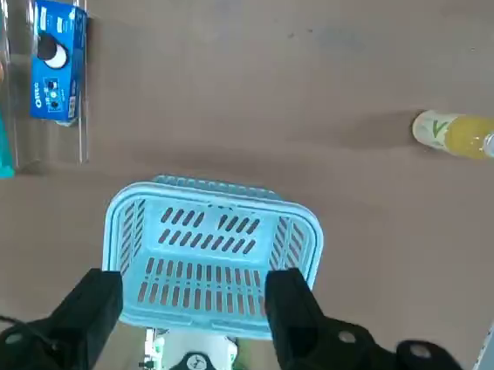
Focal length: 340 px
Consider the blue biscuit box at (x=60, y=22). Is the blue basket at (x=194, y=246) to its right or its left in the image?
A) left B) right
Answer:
B
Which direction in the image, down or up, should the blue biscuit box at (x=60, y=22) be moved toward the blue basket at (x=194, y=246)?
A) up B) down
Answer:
B
